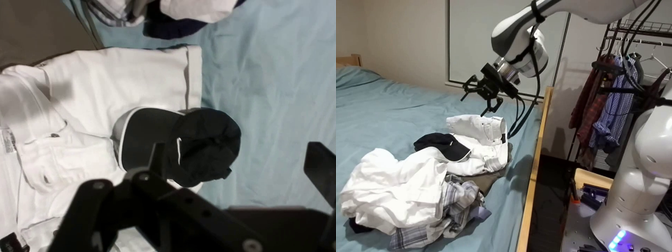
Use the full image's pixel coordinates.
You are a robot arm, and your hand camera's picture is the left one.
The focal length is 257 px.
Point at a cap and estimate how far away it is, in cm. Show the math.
Position in the image: (209, 139)
Endpoints: (175, 181), (177, 111)
Apparent size = √((177 - 175)² + (181 - 111)²) = 70 px
Real size ≈ 12.4 cm
Depth = focal length × real size / apparent size = 257 × 12.4 / 70 = 45.5 cm
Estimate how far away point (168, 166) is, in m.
0.429
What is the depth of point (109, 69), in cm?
37.4
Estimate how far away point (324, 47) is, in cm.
72.1
